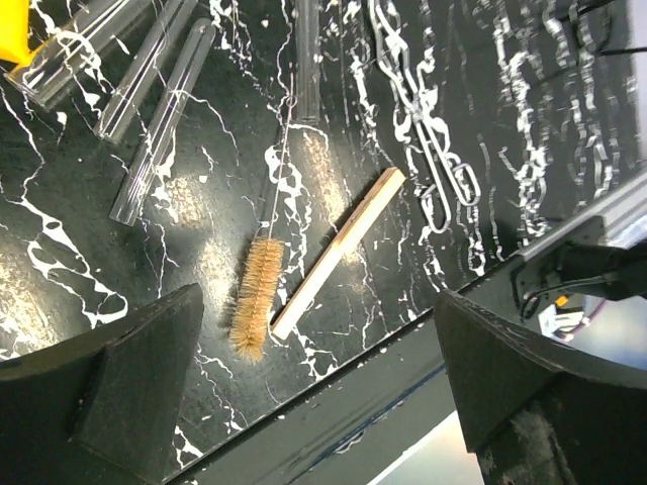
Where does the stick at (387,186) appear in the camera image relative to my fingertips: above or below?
Above.
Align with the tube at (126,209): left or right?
left
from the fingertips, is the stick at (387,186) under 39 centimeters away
Yes.
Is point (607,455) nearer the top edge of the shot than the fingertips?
No.
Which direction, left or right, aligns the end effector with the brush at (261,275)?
left
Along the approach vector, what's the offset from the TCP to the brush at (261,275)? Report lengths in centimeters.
9.2
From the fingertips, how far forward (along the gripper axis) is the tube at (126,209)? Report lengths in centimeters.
10.2
